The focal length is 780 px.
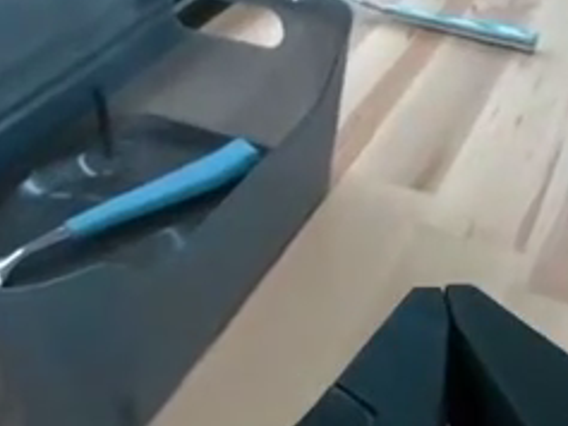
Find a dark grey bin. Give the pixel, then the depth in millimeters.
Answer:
(39, 207), 345 millimeters

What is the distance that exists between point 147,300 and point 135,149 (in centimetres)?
16.3

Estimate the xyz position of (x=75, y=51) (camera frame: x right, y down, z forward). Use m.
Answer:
(-0.097, -0.076, 0.377)

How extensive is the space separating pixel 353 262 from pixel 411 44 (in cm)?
20.0

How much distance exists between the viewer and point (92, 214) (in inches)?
12.89

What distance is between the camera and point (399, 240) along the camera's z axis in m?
0.32

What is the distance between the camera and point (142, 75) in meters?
0.40

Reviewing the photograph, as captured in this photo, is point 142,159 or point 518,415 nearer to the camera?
point 518,415

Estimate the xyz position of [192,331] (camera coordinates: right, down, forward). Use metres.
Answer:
(-0.029, 0.039, 0.265)

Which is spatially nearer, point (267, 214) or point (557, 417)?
point (557, 417)

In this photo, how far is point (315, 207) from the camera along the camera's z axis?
0.34 meters

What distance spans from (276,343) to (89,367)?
79mm

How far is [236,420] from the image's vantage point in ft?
0.84

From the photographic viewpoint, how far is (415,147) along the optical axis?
0.38m

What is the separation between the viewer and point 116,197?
13.17 inches

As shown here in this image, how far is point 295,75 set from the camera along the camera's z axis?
34.7 centimetres

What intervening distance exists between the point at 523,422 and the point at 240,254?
0.22m

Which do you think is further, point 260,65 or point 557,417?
point 260,65
